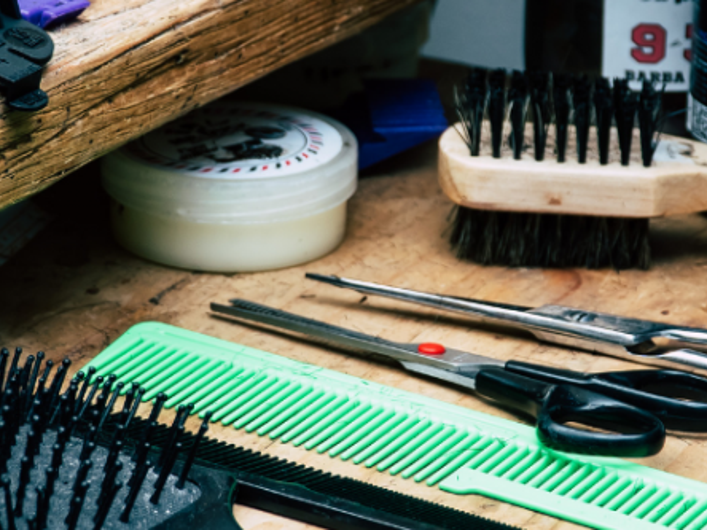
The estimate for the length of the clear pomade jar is 72 mm.
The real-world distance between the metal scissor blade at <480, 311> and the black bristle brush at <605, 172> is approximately 52 mm.
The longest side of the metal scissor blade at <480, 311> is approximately 90 mm.
